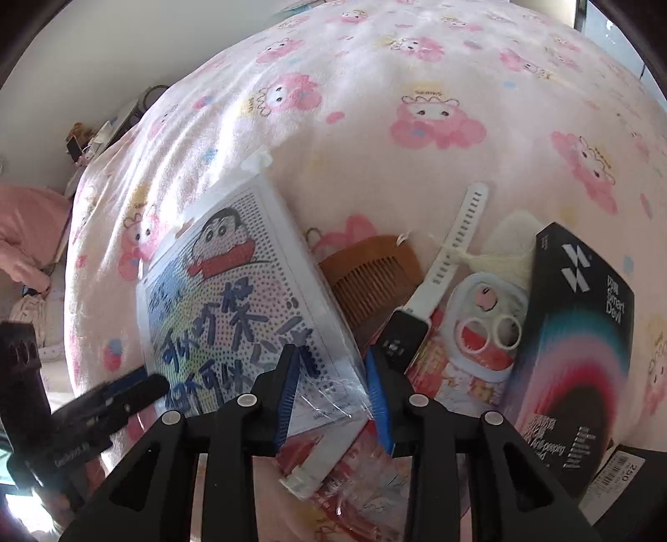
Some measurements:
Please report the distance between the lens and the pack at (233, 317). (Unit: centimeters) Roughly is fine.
It's 14 centimeters away.
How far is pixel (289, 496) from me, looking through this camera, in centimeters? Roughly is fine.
I'd say 13 centimeters.
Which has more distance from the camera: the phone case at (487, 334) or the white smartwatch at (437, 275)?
The white smartwatch, it's more distant.
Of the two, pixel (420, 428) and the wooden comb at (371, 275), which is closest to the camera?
Pixel (420, 428), I think.
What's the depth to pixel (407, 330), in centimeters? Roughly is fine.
Around 13 centimeters.
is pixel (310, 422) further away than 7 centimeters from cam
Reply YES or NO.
YES
